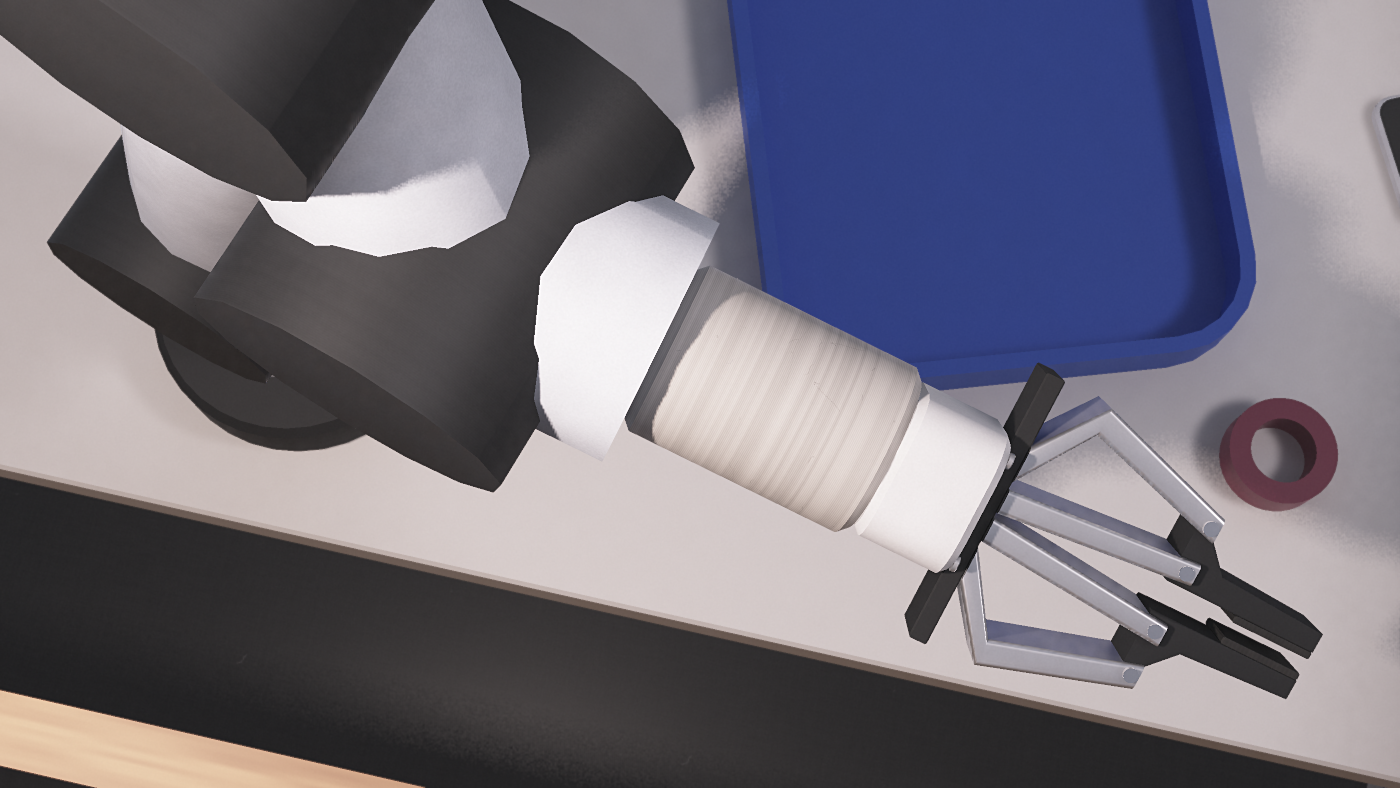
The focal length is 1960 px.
Q: Camera-to-surface at (419, 297) range? Give it in inches. Answer in a sentence.
A: The surface at (419, 297) sits about 20.8 inches away.
Q: Straight-line distance, the surface at (866, 104) to the surface at (1025, 85)? Give it in inches. Tell me briefly.
A: Around 3.3 inches.
Q: which is nearer, the surface at (503, 329) or the surface at (1027, 759)
Answer in a sentence.
A: That's the surface at (503, 329).
